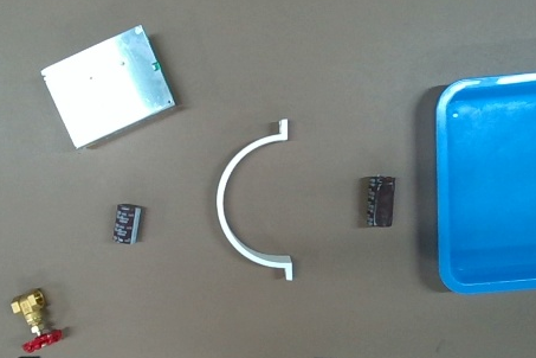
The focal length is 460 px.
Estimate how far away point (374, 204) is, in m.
0.565
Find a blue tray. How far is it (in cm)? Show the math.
Pixel: (508, 130)
Opposite edges: (508, 76), (508, 289)
Size in pixels = 289 - 76 = 213 px
Physical size ≈ 26.0 cm
Distance = focal length * physical size / size in pixels = 460 * 26.0 / 213 = 56.2 cm
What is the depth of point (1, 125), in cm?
58.0
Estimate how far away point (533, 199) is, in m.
0.583
